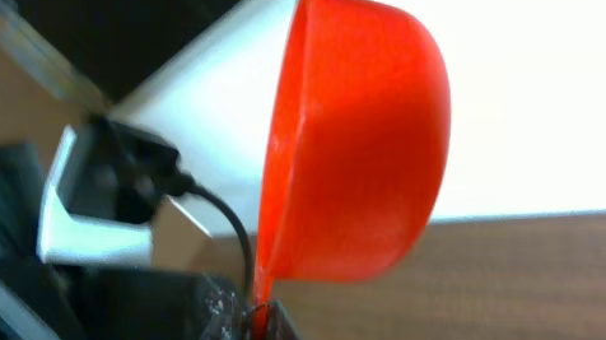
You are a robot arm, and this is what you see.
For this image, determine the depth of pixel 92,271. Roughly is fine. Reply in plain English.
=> 16cm, roughly.
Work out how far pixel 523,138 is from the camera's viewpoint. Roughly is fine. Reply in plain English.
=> It's about 45cm away.
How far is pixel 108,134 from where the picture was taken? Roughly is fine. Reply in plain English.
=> About 17cm.
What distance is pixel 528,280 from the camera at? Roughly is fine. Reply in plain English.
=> The camera is 46cm from pixel 528,280.
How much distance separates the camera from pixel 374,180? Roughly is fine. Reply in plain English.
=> About 8cm.
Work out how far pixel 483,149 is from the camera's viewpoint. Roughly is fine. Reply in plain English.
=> It's about 49cm away.
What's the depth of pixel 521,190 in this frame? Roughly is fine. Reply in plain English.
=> 51cm, roughly.
